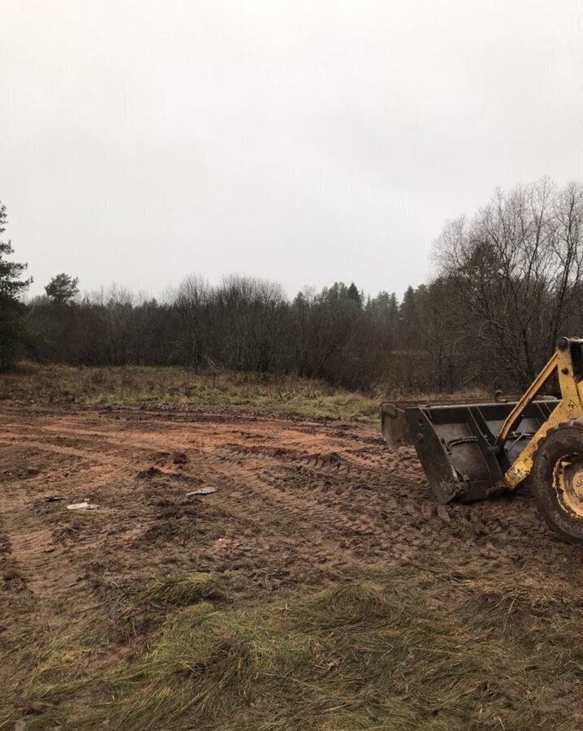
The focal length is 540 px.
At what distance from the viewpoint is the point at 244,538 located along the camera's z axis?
492cm

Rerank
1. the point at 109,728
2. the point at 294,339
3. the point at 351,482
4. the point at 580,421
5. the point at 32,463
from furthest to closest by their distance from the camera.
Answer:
the point at 294,339 > the point at 32,463 > the point at 351,482 > the point at 580,421 > the point at 109,728

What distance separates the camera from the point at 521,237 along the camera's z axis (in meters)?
27.3

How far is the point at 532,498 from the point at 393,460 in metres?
2.66

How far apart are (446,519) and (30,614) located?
3638mm

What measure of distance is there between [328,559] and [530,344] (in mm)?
25158

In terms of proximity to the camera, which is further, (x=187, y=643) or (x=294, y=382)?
(x=294, y=382)

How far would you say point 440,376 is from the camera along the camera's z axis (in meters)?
33.2

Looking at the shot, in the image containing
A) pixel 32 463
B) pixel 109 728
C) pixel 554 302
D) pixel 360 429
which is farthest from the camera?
pixel 554 302

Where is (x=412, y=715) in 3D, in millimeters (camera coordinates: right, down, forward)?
(566, 1635, 2520)

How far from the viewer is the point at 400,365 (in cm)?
3806

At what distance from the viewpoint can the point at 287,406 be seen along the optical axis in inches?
663

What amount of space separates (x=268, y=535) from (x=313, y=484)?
1.83m

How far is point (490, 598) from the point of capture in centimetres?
362

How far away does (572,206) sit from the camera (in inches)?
1014

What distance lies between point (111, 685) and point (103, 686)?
0.04 m

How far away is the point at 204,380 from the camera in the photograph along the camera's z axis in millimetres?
29406

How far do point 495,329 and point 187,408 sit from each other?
1759 centimetres

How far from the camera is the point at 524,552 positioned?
444 centimetres

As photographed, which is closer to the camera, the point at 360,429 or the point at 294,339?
the point at 360,429

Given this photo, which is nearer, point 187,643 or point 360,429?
point 187,643

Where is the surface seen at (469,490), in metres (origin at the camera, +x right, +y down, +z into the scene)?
(1.82, 1.28, 5.52)

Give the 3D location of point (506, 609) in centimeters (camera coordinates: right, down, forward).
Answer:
(138, 157, 347)
